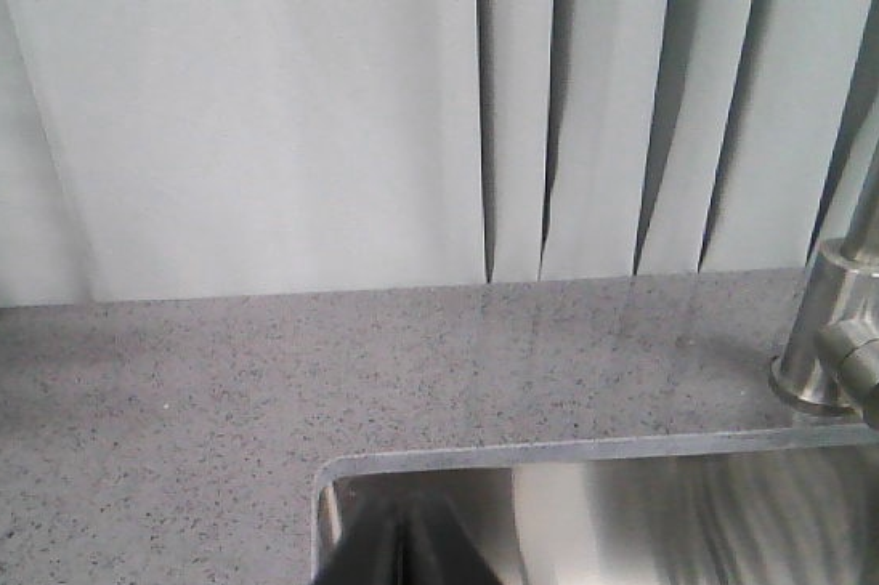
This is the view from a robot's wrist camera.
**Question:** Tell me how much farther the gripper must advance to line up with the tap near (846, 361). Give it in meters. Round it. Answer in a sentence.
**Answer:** The forward offset of the tap near (846, 361) from the gripper's fingertips along the tool axis is 0.28 m.

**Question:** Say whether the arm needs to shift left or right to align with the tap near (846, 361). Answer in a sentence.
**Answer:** To grasp the tap near (846, 361), the jaws have to slide right.

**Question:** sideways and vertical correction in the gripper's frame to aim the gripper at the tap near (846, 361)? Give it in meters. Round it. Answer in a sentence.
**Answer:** The alignment correction needed for the tap near (846, 361) in the gripper's frame is 0.24 m to the right and 0.09 m down.

